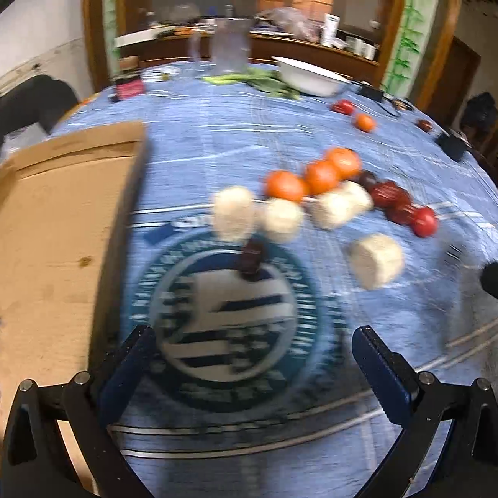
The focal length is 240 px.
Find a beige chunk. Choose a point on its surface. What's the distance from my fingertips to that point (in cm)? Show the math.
Where the fingertips would meet: pixel (253, 319), depth ≈ 13.1 cm
Beige chunk: pixel (283, 217), depth ≈ 15.3 cm
Forward = object depth − fingertip depth = 15.3 − 13.1 = 2.2 cm
Right of the fingertips ≈ 2.0 cm
Down from the fingertips ≈ -6.2 cm
Total distance = √(forward² + right² + down²) = √(2.2² + 2.0² + (-6.2)²) = 6.9 cm
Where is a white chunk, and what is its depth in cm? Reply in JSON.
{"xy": [376, 258], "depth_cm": 13.2}
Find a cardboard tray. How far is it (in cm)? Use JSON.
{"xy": [53, 251], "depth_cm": 13.5}
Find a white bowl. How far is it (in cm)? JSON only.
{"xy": [312, 80], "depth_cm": 31.4}
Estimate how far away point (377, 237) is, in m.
0.143
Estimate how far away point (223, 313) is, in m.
0.134
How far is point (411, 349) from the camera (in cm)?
12.5
